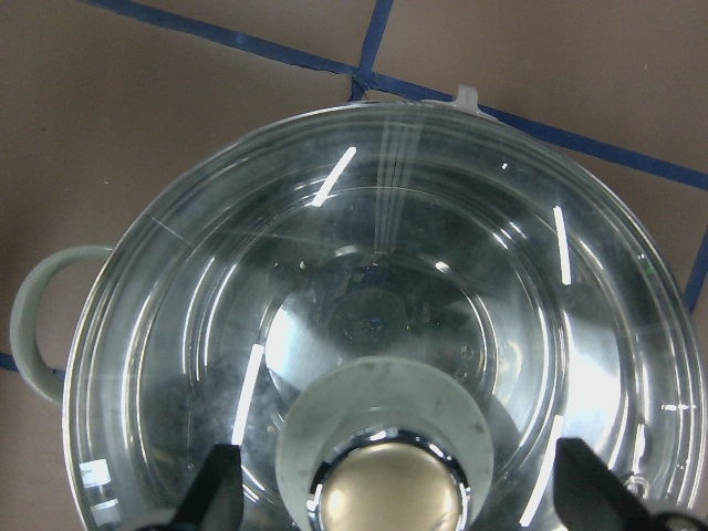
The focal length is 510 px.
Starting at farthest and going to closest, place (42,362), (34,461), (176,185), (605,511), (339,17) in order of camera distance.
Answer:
(34,461) → (339,17) → (42,362) → (176,185) → (605,511)

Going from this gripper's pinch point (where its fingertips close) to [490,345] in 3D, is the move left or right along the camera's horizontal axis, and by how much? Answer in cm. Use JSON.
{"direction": "right", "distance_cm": 5.3}

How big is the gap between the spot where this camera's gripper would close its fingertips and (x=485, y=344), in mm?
106

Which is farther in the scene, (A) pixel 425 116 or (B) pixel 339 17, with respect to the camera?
(B) pixel 339 17

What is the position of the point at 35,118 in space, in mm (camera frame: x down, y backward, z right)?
(-91, -319, -199)

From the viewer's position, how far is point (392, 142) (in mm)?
193

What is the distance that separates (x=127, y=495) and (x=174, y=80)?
236 millimetres

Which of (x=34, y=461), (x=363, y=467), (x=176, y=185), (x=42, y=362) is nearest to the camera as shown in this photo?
(x=363, y=467)

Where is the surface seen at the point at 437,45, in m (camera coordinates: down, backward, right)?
(-0.134, -0.313, 0.049)

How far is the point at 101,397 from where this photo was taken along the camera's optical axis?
193mm

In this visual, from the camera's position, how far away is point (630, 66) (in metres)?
0.313

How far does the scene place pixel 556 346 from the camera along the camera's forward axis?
227 mm

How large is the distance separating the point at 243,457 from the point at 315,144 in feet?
0.475

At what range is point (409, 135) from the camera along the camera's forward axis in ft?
0.626

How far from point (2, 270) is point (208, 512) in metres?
0.292

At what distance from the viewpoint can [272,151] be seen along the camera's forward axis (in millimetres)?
188

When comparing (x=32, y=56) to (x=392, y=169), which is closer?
(x=392, y=169)

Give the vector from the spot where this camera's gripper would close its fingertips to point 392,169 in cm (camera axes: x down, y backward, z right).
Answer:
(-9.5, -4.2, 0.2)

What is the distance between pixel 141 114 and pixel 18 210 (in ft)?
0.327

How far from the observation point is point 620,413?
0.684 ft

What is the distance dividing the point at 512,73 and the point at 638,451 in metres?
0.222

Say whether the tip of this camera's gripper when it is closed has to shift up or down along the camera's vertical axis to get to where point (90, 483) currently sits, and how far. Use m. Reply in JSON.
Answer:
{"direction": "down", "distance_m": 0.023}

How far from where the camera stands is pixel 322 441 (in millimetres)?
149

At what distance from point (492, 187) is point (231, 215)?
0.103 metres

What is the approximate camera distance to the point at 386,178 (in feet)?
0.676

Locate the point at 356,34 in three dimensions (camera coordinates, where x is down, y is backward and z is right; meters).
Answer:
(-0.140, -0.313, 0.000)

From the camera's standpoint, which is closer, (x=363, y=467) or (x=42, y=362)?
(x=363, y=467)
